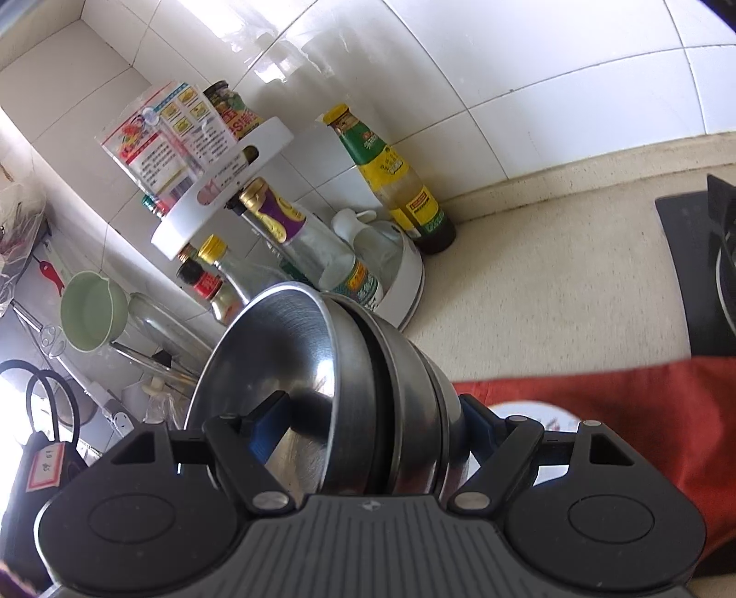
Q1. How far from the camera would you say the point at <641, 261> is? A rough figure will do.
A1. 28cm

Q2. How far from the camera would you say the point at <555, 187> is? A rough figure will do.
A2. 42cm

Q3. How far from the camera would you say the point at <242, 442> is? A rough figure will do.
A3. 8cm

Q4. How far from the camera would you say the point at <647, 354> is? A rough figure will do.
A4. 23cm

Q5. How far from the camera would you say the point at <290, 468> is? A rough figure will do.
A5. 15cm

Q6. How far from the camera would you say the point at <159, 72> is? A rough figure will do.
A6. 45cm

